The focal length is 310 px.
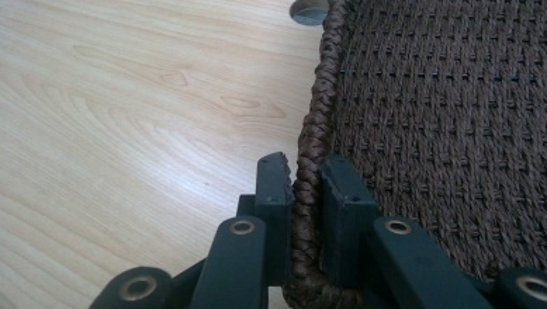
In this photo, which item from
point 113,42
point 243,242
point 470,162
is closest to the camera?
point 243,242

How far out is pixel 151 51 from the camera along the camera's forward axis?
0.312 meters

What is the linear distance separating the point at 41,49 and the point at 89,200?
0.212 meters

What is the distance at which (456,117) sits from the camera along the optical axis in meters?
0.199

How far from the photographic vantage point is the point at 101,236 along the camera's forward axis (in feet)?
0.722

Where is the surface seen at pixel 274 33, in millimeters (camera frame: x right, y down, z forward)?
(2, -120, 304)

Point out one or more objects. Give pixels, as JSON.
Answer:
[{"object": "basket", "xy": [311, 141]}]

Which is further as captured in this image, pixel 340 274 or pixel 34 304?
pixel 34 304

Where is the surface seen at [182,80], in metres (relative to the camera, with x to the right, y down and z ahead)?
(-0.085, -0.069, 0.287)

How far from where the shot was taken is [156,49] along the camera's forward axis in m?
0.313

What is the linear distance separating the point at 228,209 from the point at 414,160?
0.128m

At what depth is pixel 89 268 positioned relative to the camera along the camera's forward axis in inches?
8.23

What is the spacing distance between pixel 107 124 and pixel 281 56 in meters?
0.169

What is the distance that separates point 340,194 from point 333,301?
31 millimetres

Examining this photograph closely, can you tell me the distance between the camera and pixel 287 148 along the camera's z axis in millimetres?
238

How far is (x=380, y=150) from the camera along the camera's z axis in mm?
192

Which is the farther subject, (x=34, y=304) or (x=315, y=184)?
(x=34, y=304)

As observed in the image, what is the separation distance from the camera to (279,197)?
3.16 inches
